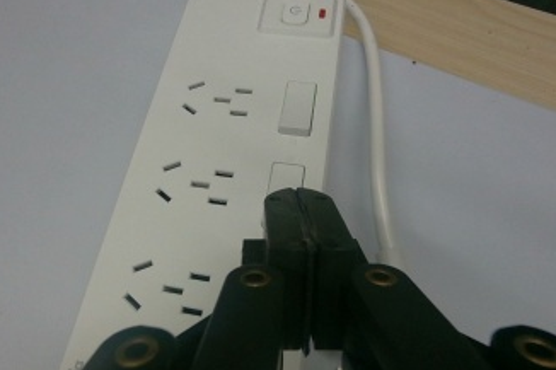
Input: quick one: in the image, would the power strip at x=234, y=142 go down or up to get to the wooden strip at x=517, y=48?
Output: up
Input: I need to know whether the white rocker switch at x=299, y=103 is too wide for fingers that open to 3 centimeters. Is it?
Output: no
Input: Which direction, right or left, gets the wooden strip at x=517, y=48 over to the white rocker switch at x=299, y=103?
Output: left
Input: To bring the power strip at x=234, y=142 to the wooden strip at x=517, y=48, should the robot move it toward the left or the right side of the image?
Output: right
